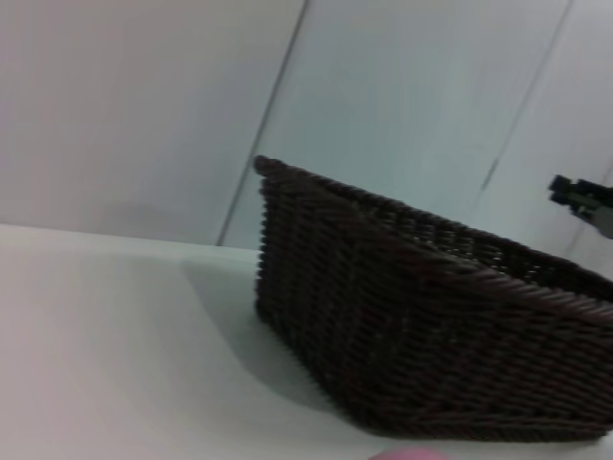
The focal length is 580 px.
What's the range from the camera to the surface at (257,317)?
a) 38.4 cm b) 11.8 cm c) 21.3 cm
a
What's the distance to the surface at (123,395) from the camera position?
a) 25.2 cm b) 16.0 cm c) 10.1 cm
a
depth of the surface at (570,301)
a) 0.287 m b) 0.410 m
a
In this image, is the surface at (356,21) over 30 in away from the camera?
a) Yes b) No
b
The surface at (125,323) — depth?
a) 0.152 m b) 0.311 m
b
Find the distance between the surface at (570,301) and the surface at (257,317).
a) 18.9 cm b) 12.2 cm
a
